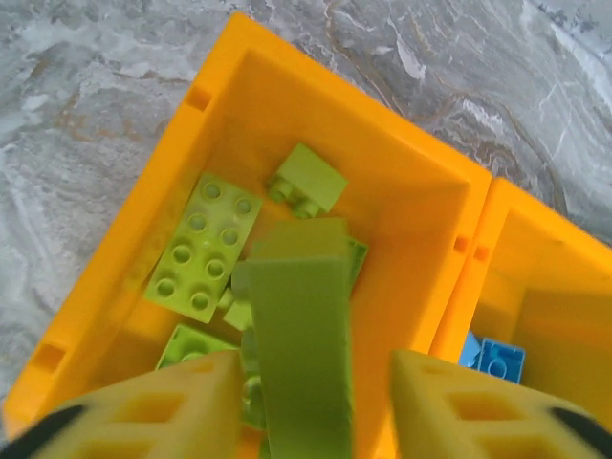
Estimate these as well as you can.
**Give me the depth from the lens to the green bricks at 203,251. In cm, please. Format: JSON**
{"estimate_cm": 17.2}

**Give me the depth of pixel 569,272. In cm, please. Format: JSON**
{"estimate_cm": 19.0}

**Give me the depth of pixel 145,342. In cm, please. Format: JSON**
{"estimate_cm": 17.9}

